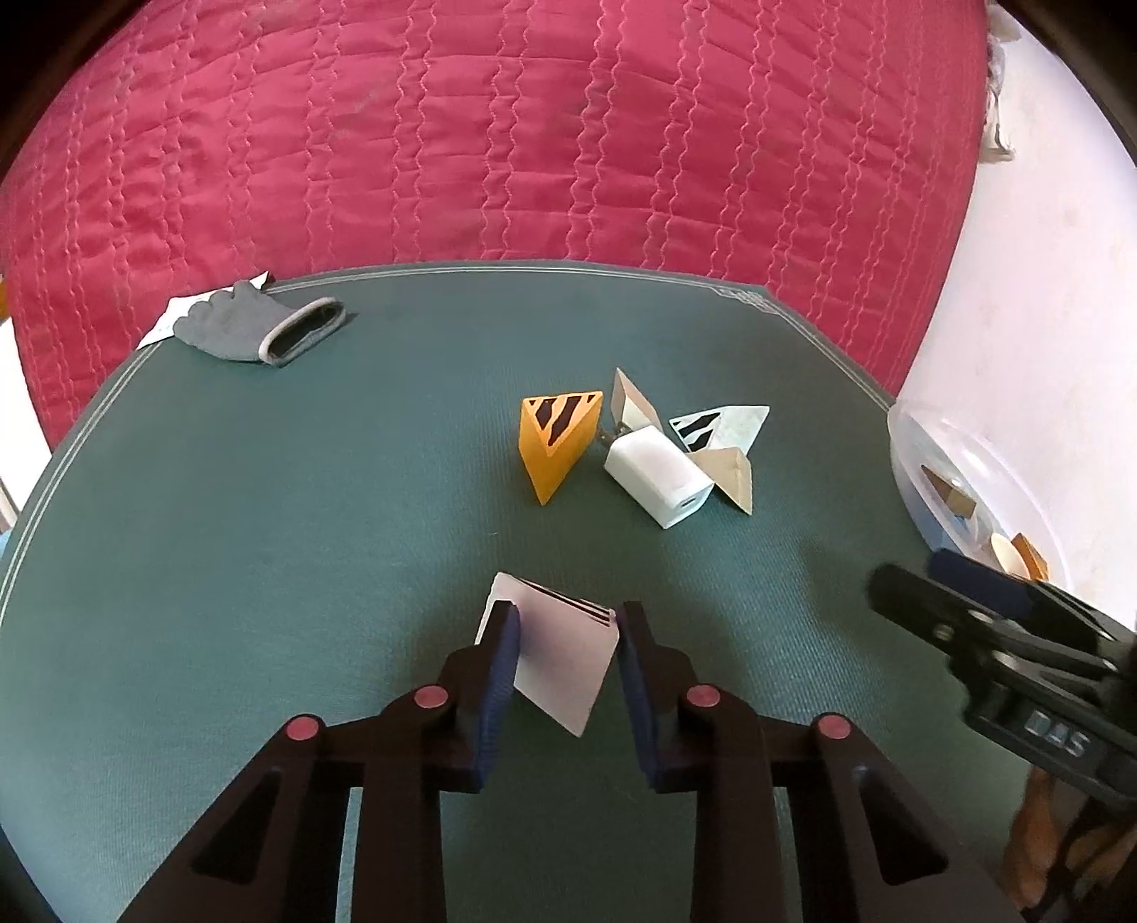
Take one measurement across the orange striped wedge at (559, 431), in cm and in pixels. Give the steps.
Actual size ≈ 4.5 cm
Edges: (555, 493), (562, 394)
Size in the image = √((562 − 555)² + (493 − 394)²) = 99 px
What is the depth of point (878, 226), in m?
0.464
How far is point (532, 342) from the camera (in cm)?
29.8
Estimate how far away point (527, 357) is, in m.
0.282
